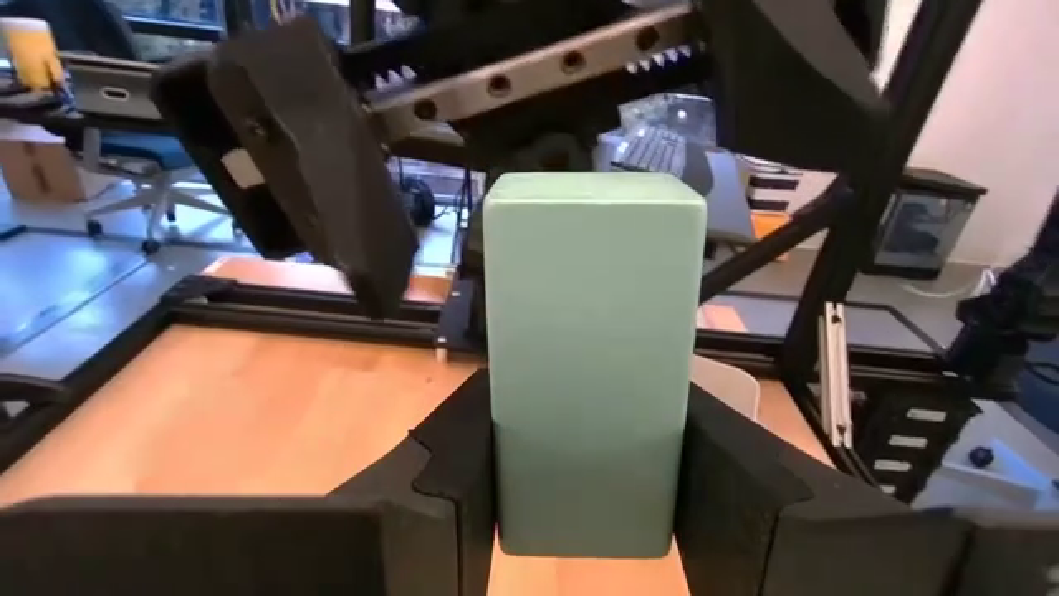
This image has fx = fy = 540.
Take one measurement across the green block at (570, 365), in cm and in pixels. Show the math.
Physical size ≈ 3.0 cm
Endpoints: (490, 365), (689, 365)
Size in the image = 689 - 490 = 199 px
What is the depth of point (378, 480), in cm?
6.3
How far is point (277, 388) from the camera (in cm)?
53.2
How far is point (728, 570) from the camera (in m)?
0.07
